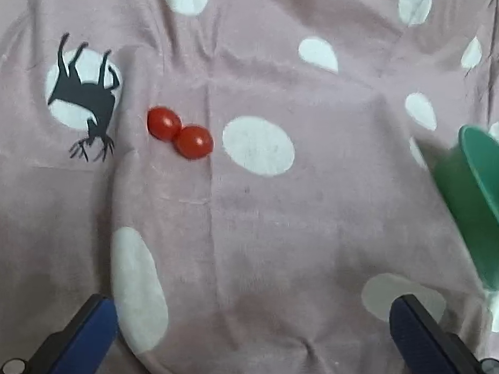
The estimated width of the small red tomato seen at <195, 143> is 2.8 cm.
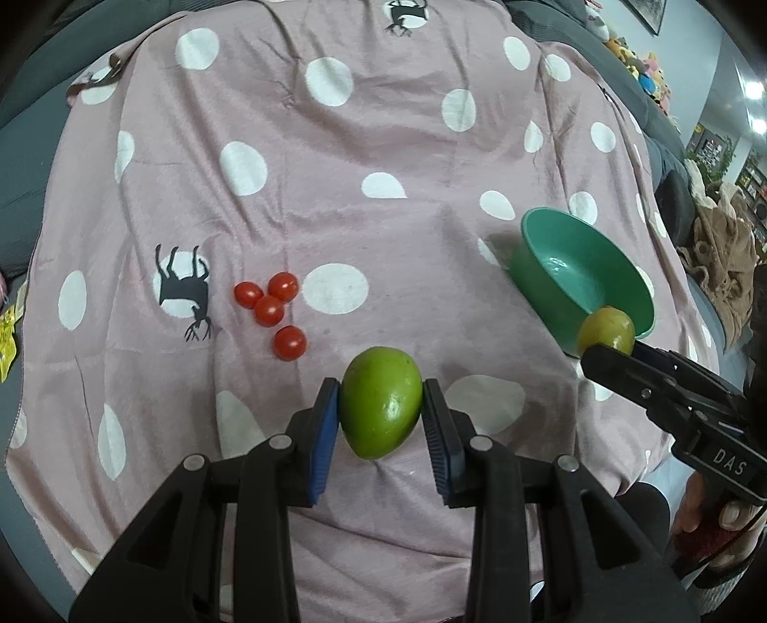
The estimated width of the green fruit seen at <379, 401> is 3.0 cm.
